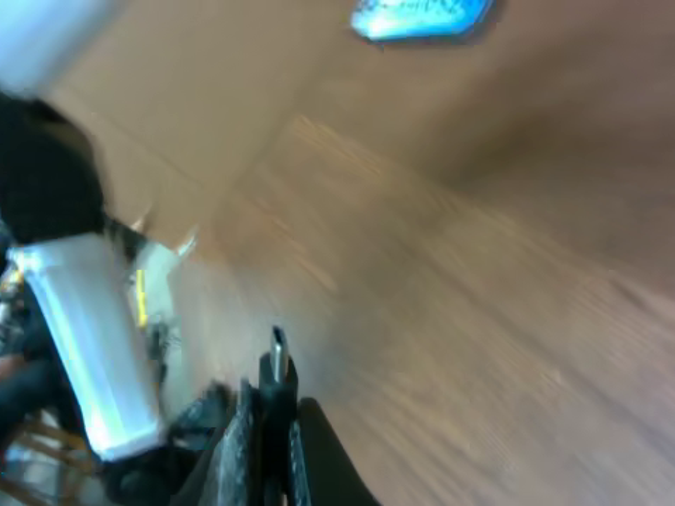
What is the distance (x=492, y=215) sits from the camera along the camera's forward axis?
0.44 meters

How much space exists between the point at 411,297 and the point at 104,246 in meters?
0.28

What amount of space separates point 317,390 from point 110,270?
0.25 metres

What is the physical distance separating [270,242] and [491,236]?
35.7 cm

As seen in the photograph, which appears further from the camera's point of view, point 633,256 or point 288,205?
point 288,205

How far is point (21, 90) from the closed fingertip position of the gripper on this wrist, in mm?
257

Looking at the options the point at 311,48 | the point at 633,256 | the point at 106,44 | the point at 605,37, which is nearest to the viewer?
the point at 633,256

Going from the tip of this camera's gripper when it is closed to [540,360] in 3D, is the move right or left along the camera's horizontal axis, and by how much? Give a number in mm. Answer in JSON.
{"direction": "right", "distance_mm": 158}

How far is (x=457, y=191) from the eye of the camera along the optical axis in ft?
1.60

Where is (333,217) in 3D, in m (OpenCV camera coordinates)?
(-0.006, -0.048, 0.616)

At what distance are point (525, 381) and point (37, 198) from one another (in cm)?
35.9

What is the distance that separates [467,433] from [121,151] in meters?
0.70

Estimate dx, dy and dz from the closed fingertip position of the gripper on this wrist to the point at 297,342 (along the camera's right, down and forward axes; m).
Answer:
(-0.038, 0.071, 0.446)

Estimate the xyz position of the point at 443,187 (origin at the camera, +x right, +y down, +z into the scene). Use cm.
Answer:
(11.2, -7.0, 50.4)

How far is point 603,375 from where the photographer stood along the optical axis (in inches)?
12.53

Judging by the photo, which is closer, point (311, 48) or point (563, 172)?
point (563, 172)

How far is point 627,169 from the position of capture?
0.38 metres

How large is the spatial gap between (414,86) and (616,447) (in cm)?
49.5

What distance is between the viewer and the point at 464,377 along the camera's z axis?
15.02 inches

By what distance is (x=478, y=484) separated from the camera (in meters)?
0.33

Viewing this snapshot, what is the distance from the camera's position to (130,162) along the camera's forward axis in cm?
77.8

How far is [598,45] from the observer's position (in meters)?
0.46

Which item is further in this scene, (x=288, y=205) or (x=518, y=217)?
(x=288, y=205)

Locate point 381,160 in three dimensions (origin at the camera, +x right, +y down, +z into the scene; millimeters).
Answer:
(56, -120, 605)

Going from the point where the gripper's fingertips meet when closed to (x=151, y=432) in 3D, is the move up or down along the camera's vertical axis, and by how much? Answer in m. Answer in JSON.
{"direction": "down", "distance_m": 0.118}

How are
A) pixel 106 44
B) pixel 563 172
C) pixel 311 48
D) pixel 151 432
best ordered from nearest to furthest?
pixel 151 432
pixel 563 172
pixel 106 44
pixel 311 48

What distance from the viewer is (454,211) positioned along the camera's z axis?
0.48 m
